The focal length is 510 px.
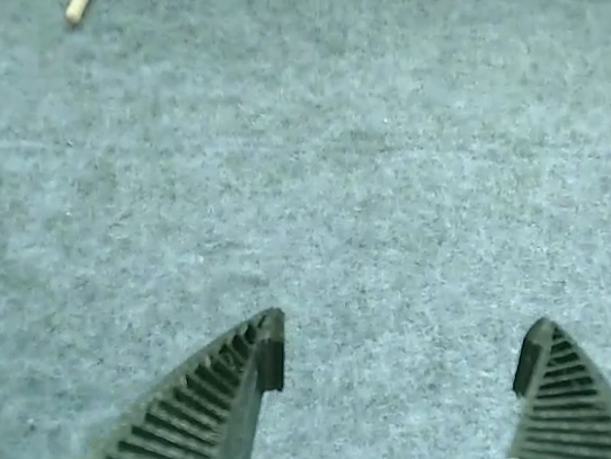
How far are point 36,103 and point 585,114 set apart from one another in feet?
0.786

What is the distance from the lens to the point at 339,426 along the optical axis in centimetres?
17.1

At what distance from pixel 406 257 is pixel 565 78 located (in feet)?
0.411

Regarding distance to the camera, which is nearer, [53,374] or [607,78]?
[53,374]

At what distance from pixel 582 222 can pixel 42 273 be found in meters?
0.210

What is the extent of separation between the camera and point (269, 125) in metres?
0.217

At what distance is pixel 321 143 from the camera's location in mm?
216

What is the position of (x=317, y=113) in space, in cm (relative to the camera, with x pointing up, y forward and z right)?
(5.1, 22.2, 0.5)

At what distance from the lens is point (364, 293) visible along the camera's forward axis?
19.0cm

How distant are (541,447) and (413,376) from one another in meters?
0.098

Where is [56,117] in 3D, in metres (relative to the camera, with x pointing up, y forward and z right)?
(0.046, 0.209, -0.102)

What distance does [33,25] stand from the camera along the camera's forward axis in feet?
0.744

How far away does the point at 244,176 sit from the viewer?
20.5 cm

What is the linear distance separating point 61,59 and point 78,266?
0.097 m

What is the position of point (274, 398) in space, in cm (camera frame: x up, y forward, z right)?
(-5.7, 17.3, -1.0)

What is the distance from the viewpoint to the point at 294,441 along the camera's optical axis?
0.548 ft

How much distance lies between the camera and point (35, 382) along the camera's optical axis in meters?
0.168

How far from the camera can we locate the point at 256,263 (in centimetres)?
19.1

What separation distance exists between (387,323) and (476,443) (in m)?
0.048
